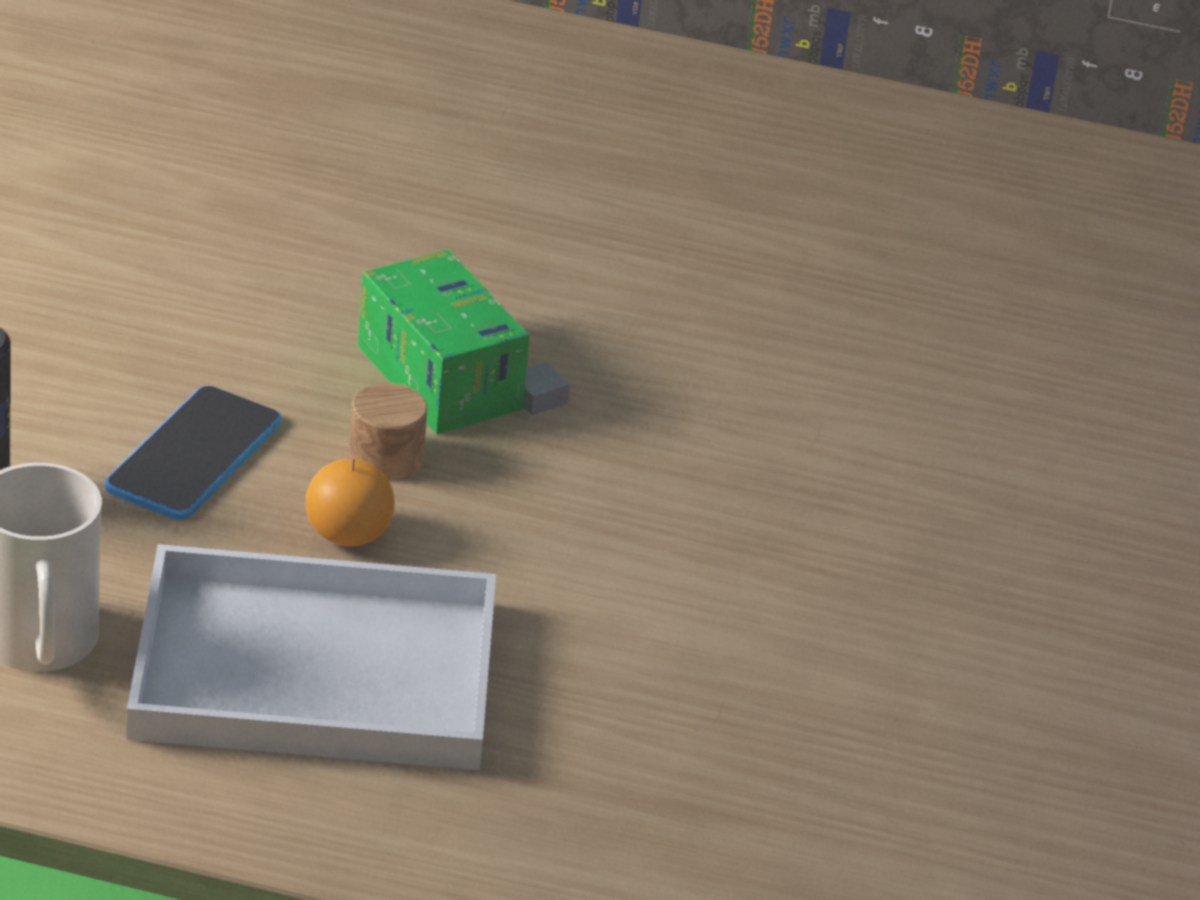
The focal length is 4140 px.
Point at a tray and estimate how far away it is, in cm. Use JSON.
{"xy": [313, 657], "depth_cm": 276.0}
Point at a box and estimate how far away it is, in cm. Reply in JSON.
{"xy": [443, 339], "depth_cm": 294.9}
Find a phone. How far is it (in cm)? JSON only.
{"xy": [193, 452], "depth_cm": 291.7}
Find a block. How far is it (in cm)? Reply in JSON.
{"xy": [544, 389], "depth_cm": 299.7}
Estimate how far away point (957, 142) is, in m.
3.34
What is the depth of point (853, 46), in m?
3.40
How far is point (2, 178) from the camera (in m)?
3.18
